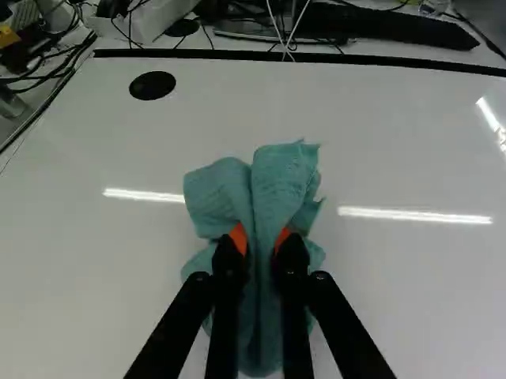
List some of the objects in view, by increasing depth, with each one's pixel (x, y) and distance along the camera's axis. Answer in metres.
black round disc: [157, 84], 0.362 m
white box: [149, 20], 0.399 m
black keyboard: [320, 20], 0.410 m
black cable: [293, 46], 0.415 m
black round disc: [182, 27], 0.449 m

